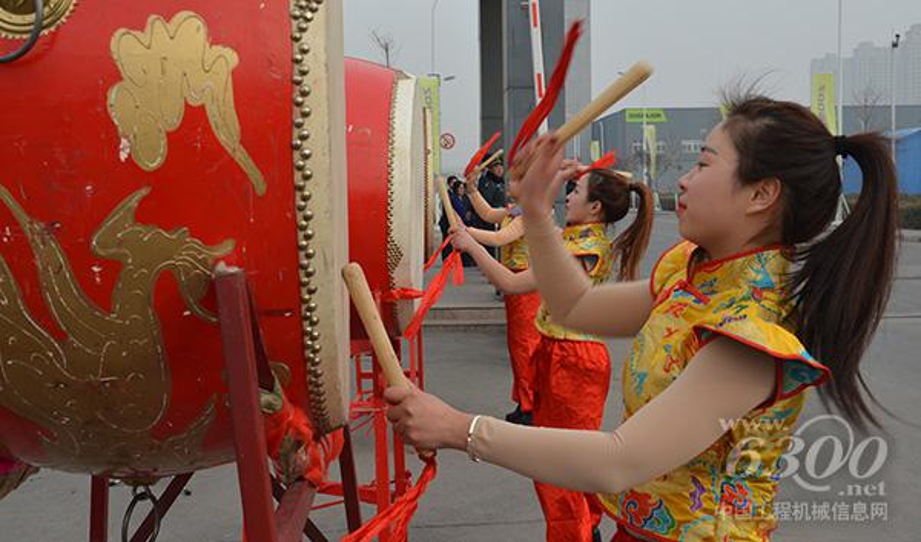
**Question:** How far off is the red cloth streamer at (550, 92) from whoever took this picture? Tell me briefly.
**Answer:** Close to 2.27 metres.

**Question:** depth from camera for the drumstick with red ribbon at (375, 329)
Answer in a sentence.
**Answer:** I'd estimate 2.50 metres.

**Question:** Which is the more distant of the surface at (662, 358) and the surface at (393, 247)? Answer in a sentence.
**Answer:** The surface at (393, 247) sits farther back.

**Question:** Which is further into the scene, the surface at (235, 234) or the surface at (373, 149)? Answer in a sentence.
**Answer:** The farther one is the surface at (373, 149).

**Question:** Work out how far the red cloth streamer at (550, 92) is from the drumstick with red ribbon at (375, 329). Tell me briefly.
**Answer:** Estimated: 0.54 metres.

**Question:** what's the real distance the surface at (373, 149) to the surface at (662, 358)
Tell me briefly.
**Answer:** Best guess: 1.26 metres.

